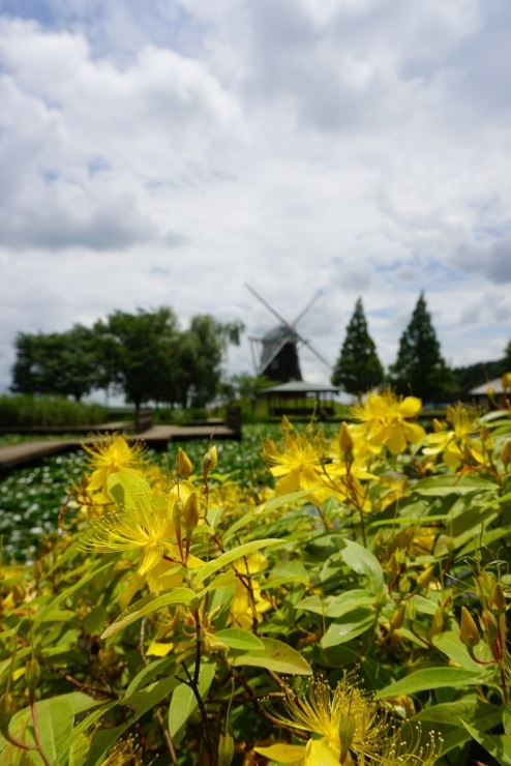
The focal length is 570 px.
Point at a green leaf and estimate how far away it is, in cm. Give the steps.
Pixel: (430, 681)
Edges: (374, 695), (480, 673)
Apparent size = √((480 - 374)² + (695 - 673)²) = 108 px
Actual size ≈ 4.9 cm
Depth = focal length × actual size / apparent size = 570 × 4.9 / 108 = 25.9 cm
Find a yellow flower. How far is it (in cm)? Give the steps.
Pixel: (144, 533)
Edges: (124, 471), (161, 589)
Apparent size = √((161 - 124)² + (589 - 471)²) = 124 px
Actual size ≈ 5.6 cm
Depth = focal length × actual size / apparent size = 570 × 5.6 / 124 = 25.7 cm
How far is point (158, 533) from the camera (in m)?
0.26
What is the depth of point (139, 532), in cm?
25.9
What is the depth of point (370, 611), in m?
0.26
